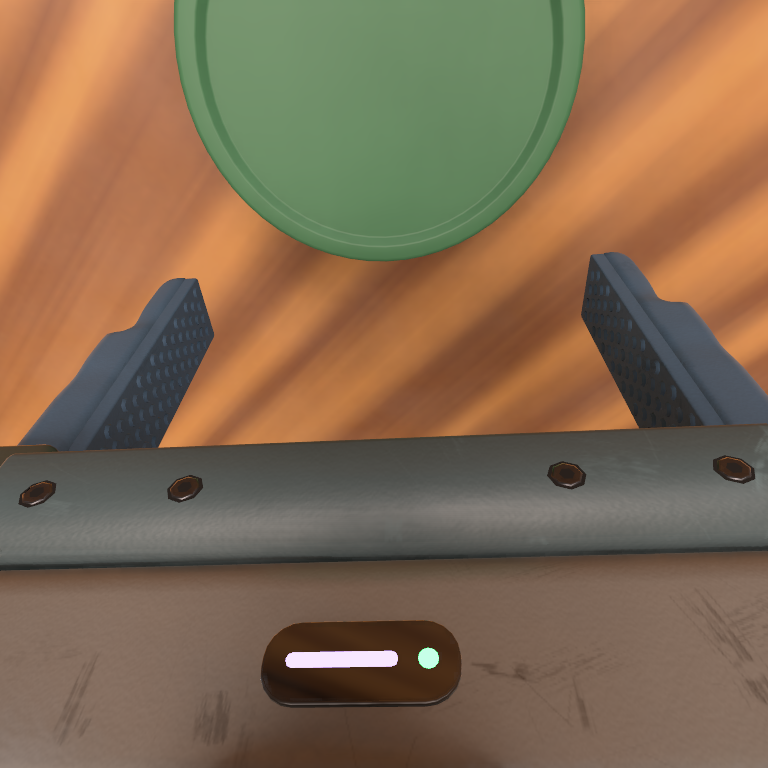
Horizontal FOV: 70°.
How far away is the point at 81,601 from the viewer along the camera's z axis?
0.199 feet

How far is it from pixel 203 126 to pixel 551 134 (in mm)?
86

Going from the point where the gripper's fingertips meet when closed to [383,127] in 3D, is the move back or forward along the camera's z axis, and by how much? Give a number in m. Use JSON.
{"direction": "back", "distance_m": 0.025}

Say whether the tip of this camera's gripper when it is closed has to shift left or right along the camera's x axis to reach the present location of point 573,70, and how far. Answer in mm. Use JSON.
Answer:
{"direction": "right", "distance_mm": 41}

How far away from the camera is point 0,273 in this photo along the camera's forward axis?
228 millimetres

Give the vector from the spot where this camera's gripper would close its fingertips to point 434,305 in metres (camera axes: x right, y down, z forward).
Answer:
(0.019, -0.007, 0.071)

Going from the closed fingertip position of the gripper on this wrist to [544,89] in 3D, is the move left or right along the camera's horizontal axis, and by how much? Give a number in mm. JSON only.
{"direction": "right", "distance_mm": 36}

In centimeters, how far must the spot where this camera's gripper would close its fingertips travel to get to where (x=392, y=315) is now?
7.4

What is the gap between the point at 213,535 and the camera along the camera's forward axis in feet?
0.222

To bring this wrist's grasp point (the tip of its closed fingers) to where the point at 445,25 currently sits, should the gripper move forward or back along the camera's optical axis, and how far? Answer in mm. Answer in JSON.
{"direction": "back", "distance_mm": 38}

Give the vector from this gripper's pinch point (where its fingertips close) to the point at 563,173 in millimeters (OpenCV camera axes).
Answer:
(63, -50, 37)

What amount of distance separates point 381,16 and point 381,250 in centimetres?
5.5

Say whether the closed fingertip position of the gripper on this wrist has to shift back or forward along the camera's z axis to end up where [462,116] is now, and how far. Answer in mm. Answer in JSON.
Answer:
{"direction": "back", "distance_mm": 27}

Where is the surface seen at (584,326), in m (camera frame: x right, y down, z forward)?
(0.086, -0.025, 0.237)

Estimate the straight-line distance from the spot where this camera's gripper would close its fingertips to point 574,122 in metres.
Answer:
0.094

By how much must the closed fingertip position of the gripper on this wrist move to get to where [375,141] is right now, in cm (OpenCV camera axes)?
(-0.4, -3.5, -2.3)

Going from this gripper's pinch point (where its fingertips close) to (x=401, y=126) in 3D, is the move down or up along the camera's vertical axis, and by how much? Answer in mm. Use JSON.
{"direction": "up", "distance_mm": 38}

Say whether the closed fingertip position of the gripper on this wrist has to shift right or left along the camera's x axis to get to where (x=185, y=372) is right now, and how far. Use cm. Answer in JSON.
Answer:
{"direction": "left", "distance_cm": 5.6}

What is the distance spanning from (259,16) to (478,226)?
0.072m

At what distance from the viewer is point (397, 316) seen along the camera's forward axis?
0.236 meters
